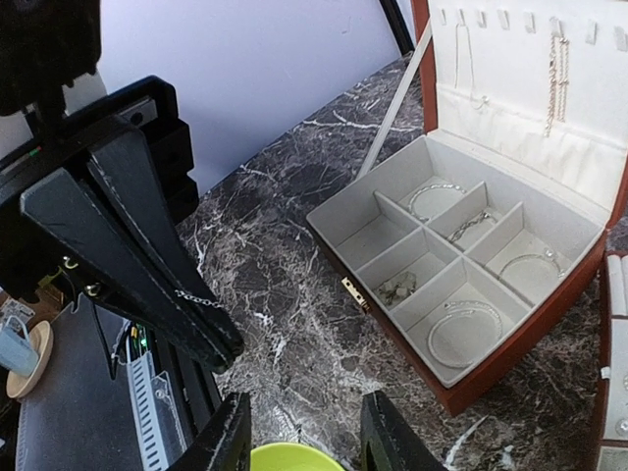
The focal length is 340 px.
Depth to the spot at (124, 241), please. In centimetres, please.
Roughly 8.4 cm.
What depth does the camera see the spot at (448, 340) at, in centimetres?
I'd say 24.7 cm.
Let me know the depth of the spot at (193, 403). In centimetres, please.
Approximately 32.0 cm.
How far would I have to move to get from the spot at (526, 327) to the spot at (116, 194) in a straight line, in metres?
About 0.223 m, straight-line.
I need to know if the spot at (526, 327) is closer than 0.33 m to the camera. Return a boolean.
True
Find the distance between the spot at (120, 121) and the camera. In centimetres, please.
It's about 9.8 cm away.
